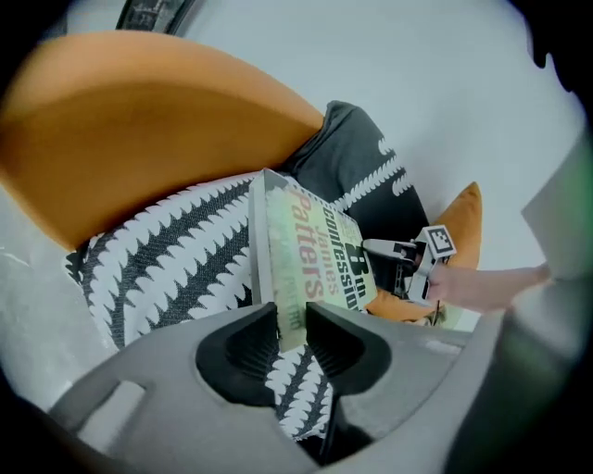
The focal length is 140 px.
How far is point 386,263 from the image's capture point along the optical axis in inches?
10.75

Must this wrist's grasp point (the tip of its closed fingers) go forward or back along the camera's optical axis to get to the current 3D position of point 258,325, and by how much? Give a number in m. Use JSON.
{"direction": "back", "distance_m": 0.027}

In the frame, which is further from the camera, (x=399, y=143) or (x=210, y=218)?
(x=399, y=143)

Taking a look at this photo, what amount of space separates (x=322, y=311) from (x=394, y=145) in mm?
518

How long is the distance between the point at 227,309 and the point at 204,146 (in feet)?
0.645

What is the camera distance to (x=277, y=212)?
0.134m

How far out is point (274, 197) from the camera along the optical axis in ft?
0.447

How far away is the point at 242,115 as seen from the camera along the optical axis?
0.129 meters

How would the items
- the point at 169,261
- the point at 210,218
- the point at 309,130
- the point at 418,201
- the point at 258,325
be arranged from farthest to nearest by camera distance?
the point at 418,201 > the point at 309,130 > the point at 210,218 > the point at 169,261 > the point at 258,325

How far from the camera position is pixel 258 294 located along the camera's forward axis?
0.382 feet

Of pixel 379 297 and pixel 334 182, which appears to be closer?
pixel 379 297

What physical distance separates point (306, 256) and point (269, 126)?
0.675 feet

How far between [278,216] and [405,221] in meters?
0.464

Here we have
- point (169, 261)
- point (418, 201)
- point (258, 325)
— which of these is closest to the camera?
point (258, 325)

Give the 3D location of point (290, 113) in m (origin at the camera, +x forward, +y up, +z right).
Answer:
(0.191, 0.207, -0.011)

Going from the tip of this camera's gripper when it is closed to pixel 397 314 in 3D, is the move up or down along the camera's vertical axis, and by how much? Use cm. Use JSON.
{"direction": "down", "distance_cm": 19.0}

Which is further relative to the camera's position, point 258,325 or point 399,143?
point 399,143

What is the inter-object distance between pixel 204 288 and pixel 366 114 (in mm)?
568

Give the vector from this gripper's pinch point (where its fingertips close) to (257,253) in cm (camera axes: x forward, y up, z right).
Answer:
(1.4, 3.7, -4.4)

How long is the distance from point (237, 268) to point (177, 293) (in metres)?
0.077

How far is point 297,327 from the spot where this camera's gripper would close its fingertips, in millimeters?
30

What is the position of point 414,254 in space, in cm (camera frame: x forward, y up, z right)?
(23.3, -3.7, 23.8)

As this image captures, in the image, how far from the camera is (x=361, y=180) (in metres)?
0.386

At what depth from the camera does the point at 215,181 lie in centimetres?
20.3

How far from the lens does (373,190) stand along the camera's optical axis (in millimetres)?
387

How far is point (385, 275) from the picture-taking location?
276mm

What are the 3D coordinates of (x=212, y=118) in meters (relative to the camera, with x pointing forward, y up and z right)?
(0.106, 0.121, -0.087)
